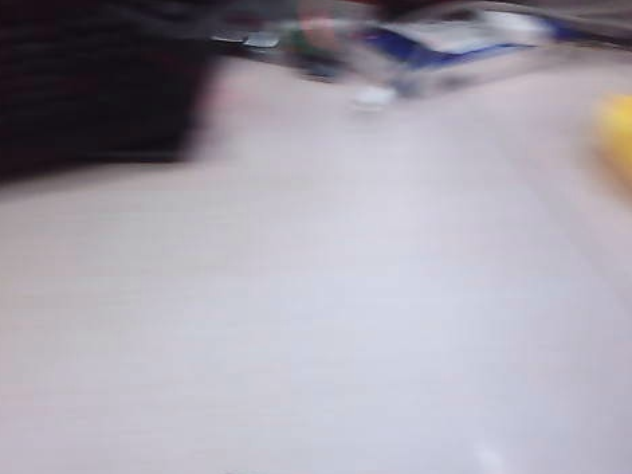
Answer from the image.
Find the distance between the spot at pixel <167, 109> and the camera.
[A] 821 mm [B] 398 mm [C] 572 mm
[B]
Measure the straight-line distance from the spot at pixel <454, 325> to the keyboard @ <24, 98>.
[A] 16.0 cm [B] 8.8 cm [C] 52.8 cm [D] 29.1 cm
[D]
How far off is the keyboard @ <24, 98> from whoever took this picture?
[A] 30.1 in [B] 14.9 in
[B]
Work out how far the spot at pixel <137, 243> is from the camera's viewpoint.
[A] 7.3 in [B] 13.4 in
[B]
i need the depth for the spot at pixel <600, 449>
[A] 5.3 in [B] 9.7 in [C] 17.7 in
[B]
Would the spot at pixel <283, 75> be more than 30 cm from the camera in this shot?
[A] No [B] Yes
[B]
